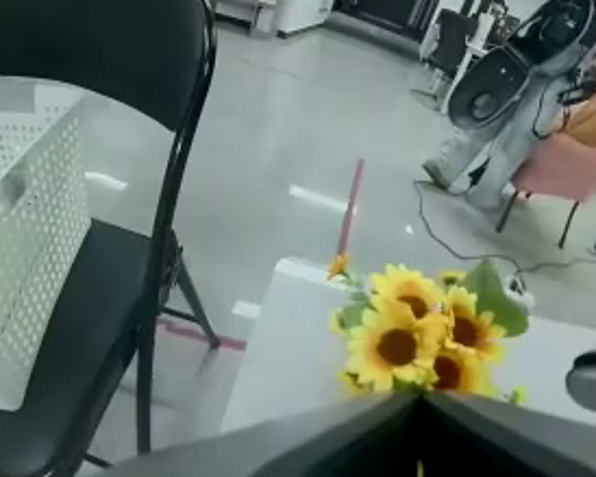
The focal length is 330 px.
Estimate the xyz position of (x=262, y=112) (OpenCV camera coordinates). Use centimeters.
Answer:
(-23.9, -75.0, 196.7)

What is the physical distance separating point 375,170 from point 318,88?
123.3 centimetres

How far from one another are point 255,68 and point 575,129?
238.9cm

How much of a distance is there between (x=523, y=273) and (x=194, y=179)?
1.492 metres

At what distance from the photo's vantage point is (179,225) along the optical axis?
45.87 inches

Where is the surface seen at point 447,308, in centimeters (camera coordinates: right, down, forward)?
(13.4, 6.7, 27.8)

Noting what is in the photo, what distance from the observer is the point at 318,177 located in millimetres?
1537

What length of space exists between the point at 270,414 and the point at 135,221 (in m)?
0.989

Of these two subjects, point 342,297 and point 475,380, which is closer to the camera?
point 475,380

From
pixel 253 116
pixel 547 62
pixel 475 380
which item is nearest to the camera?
pixel 475 380

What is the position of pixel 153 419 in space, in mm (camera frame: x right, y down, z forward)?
(-337, 388, 699)

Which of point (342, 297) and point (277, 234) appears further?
point (277, 234)

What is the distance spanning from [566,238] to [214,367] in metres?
2.049

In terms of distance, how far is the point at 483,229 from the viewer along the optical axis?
1.473 metres

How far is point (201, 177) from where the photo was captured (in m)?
1.385

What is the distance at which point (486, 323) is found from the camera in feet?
0.926

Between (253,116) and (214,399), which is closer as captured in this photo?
(214,399)

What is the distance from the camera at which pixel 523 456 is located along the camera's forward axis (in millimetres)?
54

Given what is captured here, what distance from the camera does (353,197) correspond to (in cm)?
146.3

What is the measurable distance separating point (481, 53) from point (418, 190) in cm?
187.1

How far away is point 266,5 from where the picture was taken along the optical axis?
3170 millimetres

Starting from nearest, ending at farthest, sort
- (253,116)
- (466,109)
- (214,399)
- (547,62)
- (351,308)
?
1. (351,308)
2. (214,399)
3. (547,62)
4. (466,109)
5. (253,116)

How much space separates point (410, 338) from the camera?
27.2 cm
